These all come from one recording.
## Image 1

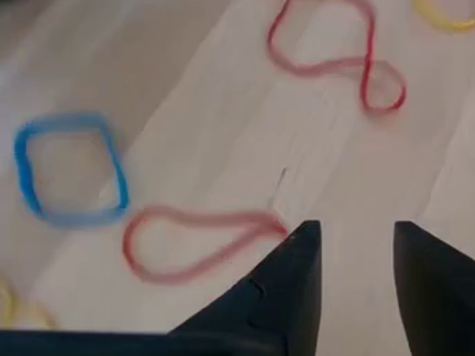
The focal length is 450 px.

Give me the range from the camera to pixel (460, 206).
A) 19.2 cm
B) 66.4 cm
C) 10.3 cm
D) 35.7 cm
A)
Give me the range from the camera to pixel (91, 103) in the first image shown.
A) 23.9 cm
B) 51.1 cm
A)
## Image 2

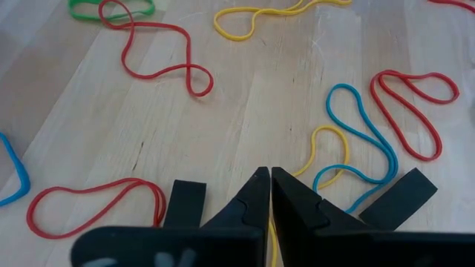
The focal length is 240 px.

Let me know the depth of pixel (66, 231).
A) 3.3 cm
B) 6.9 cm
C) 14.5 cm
C)
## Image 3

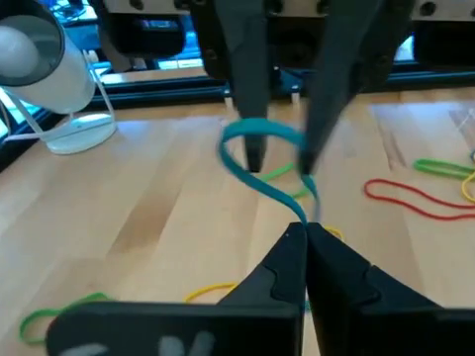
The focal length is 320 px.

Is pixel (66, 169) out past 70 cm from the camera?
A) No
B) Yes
A)
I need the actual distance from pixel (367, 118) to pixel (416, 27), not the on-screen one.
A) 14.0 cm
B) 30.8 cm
B)
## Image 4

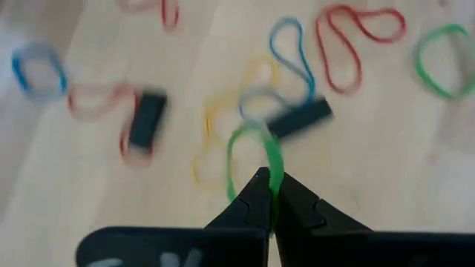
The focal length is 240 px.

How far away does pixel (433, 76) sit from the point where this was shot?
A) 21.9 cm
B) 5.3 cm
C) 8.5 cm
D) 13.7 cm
A)
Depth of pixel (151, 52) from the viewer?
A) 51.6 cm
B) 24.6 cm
B)
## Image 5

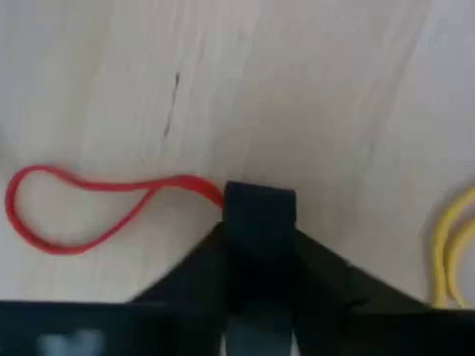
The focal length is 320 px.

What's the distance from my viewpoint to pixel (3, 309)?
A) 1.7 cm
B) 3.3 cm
B)
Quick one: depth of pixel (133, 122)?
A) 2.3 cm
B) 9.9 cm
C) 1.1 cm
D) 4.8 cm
B)
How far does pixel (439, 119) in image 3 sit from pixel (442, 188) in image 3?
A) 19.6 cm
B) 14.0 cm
B)
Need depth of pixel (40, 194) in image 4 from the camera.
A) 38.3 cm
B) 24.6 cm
B)
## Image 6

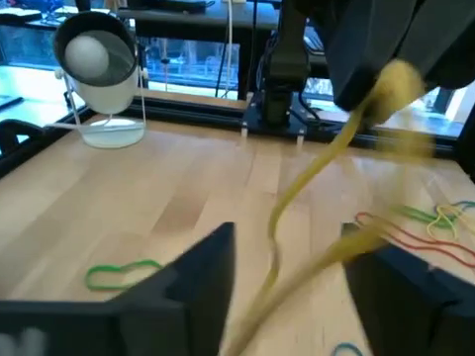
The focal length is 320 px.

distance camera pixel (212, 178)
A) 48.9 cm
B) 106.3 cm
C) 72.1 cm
A)
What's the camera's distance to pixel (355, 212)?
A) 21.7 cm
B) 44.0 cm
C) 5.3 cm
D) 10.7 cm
B)
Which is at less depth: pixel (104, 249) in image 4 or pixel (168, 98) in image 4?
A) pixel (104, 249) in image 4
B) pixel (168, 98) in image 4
A)
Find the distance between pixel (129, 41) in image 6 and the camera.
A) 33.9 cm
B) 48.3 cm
B)
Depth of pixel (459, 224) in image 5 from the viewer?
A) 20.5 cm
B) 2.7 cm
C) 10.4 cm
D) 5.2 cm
C)
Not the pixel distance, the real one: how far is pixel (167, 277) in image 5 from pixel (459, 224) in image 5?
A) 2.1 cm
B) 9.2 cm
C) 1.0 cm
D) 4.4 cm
B)
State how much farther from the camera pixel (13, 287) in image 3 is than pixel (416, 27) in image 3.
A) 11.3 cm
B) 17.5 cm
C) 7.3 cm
B)
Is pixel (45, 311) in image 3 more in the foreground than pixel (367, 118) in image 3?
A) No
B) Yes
B)
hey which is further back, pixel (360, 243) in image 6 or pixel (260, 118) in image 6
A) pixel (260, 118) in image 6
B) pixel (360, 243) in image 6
A)
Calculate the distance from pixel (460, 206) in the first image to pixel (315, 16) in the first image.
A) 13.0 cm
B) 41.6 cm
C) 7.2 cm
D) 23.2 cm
A)
